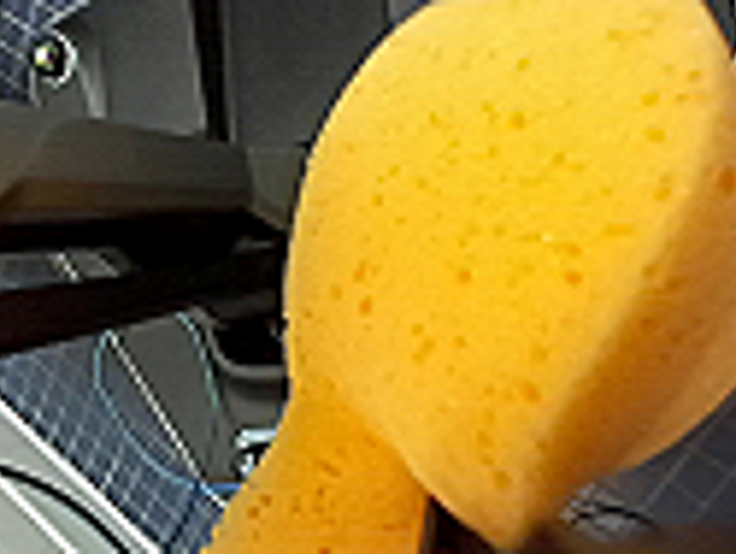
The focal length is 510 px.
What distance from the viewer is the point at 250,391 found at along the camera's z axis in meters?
0.47

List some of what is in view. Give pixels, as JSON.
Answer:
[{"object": "sponge", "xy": [538, 250]}]

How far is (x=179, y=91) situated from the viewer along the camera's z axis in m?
0.49

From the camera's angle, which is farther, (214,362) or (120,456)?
(120,456)

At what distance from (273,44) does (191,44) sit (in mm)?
77

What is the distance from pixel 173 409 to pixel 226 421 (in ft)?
0.20

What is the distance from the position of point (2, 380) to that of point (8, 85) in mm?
576

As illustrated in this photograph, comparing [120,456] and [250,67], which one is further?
[120,456]

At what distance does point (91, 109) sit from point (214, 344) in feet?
0.95

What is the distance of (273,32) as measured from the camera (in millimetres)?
493

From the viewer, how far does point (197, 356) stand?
48.8 centimetres

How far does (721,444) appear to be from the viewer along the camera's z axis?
24.18 inches

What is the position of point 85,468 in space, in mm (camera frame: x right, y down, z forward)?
(-546, 371, 1007)

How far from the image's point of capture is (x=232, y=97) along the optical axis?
1.660 feet

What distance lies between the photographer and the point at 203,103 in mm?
486

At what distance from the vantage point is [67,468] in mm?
1020

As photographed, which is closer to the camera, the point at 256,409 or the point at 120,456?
the point at 256,409

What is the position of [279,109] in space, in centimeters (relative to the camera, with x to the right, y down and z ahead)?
(-8.2, -15.6, 48.2)
